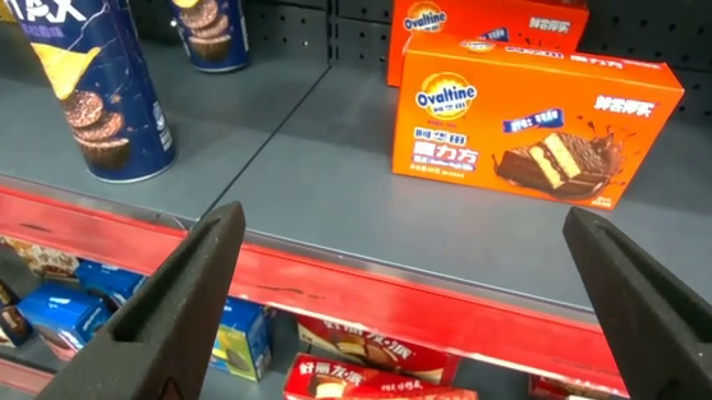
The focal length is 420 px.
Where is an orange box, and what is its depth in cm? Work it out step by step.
Location: (528, 122)
Edges: (399, 104), (654, 139)
Apparent span = sqrt((654 - 399)^2 + (139 - 104)^2) = 257 px
Physical span: about 16.4 cm
Depth = focal length * physical span / apparent span = 420 * 16.4 / 257 = 26.8 cm
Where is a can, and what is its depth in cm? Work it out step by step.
Location: (79, 31)
Edges: (58, 99), (142, 57)
Apparent span = sqrt((142 - 58)^2 + (99 - 57)^2) = 94 px
Physical span: about 5.9 cm
Depth = focal length * physical span / apparent span = 420 * 5.9 / 94 = 26.4 cm
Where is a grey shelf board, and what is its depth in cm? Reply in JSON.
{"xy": [469, 238], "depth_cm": 28.1}
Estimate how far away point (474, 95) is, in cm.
27.1
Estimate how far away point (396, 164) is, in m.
0.32
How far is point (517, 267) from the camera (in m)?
0.26
